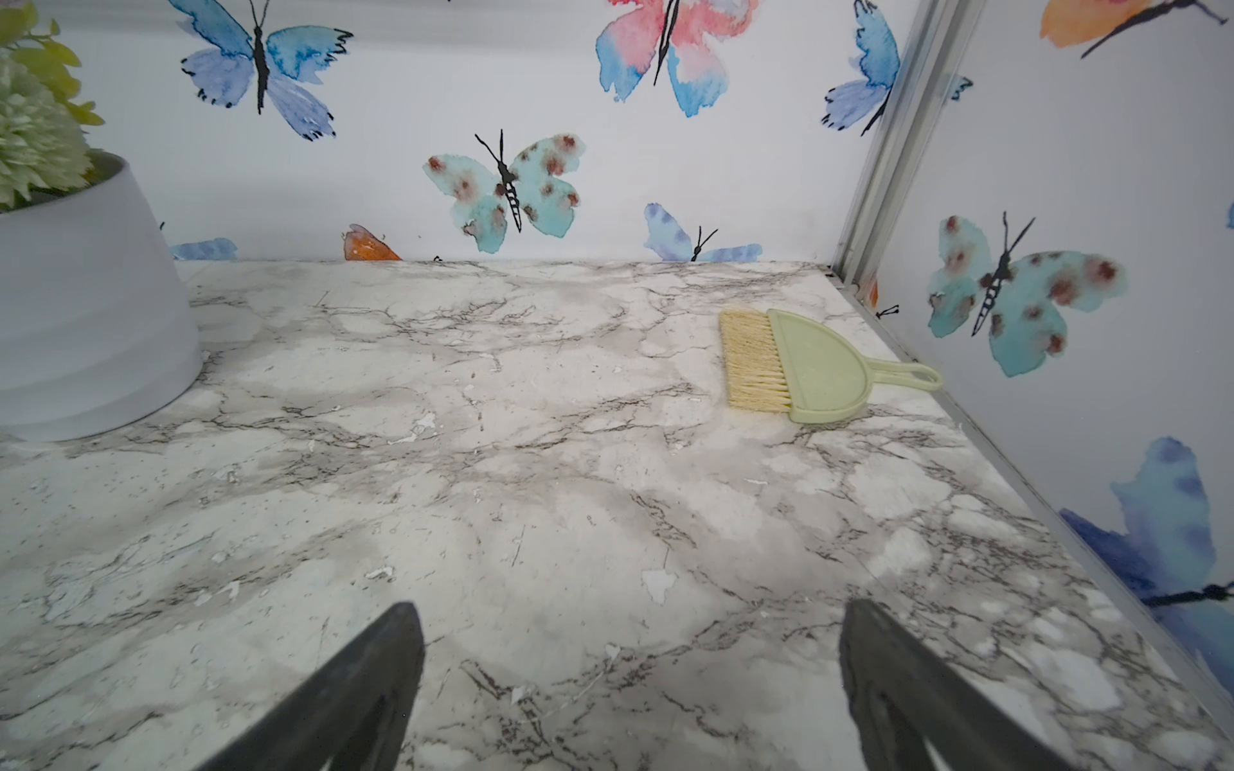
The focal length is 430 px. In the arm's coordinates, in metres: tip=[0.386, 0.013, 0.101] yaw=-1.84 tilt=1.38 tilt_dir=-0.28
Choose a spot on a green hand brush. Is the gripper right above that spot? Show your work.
Green hand brush: at (800, 367)
Where the gripper would land: (607, 762)
Gap right in the image ≈ 0.133 m
Gap up in the image ≈ 0.213 m
Image right, in the arm's axes = (cos(yaw), sin(yaw)) = (cos(-1.84), sin(-1.84)) = (-0.266, -0.964)
Image up, in the arm's axes = (-sin(yaw), cos(yaw)) = (0.964, -0.266)
Move = gap right × image right + gap up × image up = 0.133 × (-0.266, -0.964) + 0.213 × (0.964, -0.266) = (0.170, -0.185) m
Goal = tip + move = (0.386, 0.013) + (0.170, -0.185) = (0.556, -0.172) m
Length of the move = √(0.170² + (-0.185)²) = 0.251 m
Lined up (within 0.02 m)? 0.251 ≥ 0.02, so no
